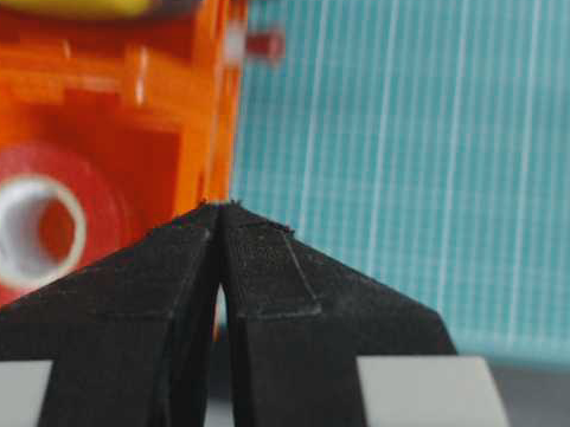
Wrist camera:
[request] Locate the tape and estimate the distance from the camera (inches).
[reply] (29, 227), 11.0 inches
